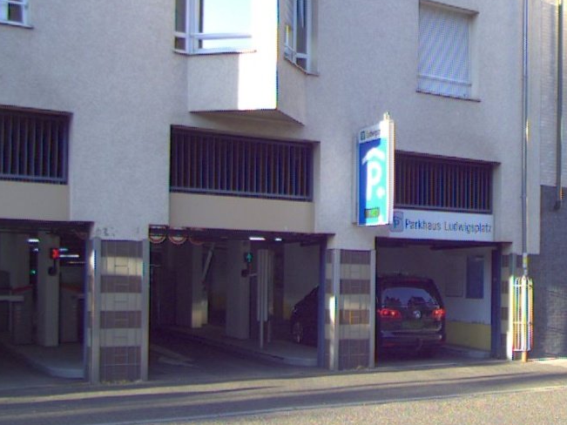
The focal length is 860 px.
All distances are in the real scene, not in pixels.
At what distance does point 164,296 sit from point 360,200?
9385 mm

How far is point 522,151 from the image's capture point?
1669 centimetres

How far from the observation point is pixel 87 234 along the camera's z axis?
1296 centimetres

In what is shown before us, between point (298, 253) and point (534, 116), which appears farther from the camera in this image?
point (298, 253)

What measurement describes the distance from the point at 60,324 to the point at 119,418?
8398 millimetres

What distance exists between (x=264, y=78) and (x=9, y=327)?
7709 mm

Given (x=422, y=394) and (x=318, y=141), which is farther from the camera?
(x=318, y=141)

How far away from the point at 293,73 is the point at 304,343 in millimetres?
5271

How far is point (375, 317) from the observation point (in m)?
15.9

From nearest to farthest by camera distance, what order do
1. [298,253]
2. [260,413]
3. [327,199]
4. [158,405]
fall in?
[260,413]
[158,405]
[327,199]
[298,253]

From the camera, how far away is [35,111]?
510 inches

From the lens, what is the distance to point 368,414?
9.64 metres

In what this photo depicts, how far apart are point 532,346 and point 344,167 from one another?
5.40m

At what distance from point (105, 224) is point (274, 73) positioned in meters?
3.32

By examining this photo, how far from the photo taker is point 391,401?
426 inches

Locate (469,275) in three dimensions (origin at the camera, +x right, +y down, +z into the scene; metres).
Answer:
(3.96, 1.28, 17.82)

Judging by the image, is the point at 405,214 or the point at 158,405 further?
the point at 405,214

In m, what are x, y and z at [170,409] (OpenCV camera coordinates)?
(-1.33, 2.27, 10.45)

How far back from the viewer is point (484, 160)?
54.4 feet

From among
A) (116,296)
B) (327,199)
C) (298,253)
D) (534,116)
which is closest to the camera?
(116,296)

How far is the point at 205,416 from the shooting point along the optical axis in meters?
9.92

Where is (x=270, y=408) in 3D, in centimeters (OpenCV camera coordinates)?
(-14, 226, 1031)

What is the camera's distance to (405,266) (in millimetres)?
20051
